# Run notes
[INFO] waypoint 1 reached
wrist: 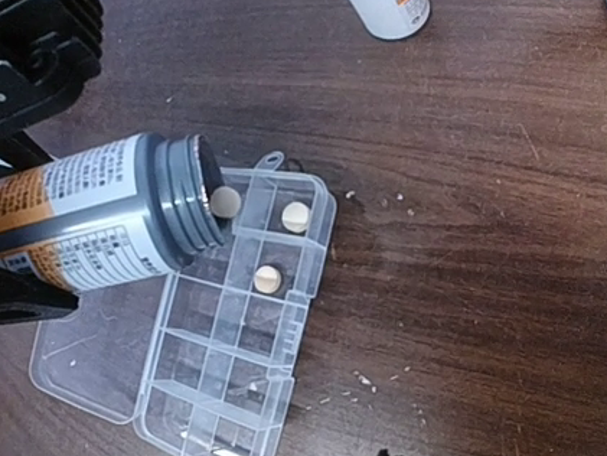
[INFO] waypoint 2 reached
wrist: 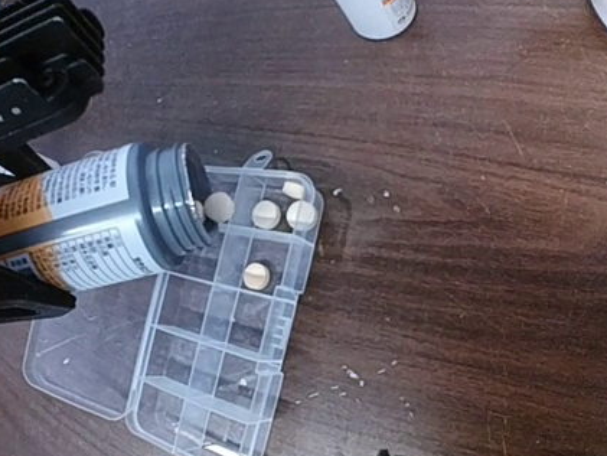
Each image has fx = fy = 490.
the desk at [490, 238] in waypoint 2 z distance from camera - 17.4 cm.
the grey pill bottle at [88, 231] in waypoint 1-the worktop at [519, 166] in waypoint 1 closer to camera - The grey pill bottle.
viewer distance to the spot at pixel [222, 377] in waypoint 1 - 20.4 cm.
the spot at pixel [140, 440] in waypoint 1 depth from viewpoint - 21.8 cm.
